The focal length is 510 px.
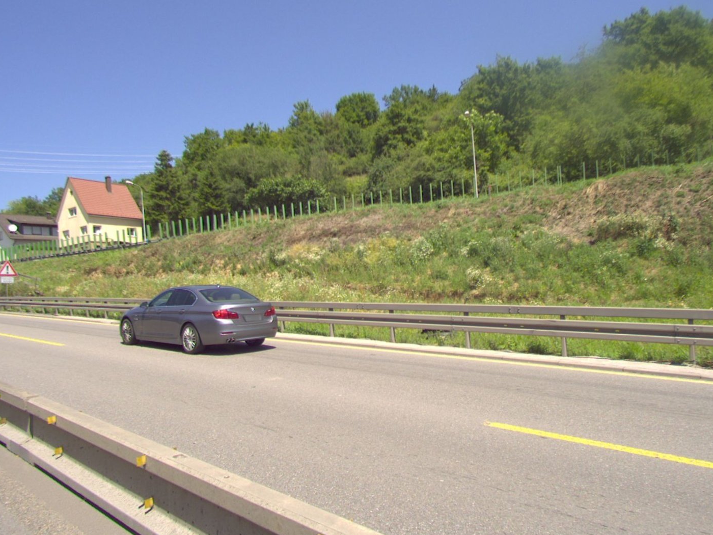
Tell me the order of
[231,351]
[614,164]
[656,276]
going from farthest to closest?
[614,164] → [656,276] → [231,351]

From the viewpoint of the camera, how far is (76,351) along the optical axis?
11.9 metres

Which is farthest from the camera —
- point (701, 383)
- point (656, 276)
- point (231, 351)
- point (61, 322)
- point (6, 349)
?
point (61, 322)

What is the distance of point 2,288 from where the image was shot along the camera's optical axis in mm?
37623

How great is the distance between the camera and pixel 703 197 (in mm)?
19575

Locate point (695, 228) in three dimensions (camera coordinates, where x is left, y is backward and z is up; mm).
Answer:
(-11990, -18069, 1325)

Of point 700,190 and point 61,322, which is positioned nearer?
point 700,190

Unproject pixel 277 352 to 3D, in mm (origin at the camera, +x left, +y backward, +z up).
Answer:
(1672, -10695, -1759)

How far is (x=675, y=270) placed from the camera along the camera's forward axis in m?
16.9

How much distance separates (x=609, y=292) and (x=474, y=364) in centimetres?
1011

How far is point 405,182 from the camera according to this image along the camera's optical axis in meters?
42.2

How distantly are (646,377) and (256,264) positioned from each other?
2320cm

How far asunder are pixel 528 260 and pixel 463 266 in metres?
2.55

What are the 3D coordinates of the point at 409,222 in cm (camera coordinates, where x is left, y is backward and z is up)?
(-277, -2674, 227)

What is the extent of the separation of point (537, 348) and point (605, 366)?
1.97 meters

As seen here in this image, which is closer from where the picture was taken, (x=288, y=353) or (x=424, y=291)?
(x=288, y=353)

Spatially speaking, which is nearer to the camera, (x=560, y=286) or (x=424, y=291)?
(x=560, y=286)

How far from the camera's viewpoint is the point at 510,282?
18969 millimetres

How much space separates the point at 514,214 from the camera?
23.9 m

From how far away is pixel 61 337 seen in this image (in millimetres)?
15542

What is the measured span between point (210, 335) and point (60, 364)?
9.60 feet

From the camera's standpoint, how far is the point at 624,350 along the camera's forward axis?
10.5 meters

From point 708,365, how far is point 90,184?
7487cm
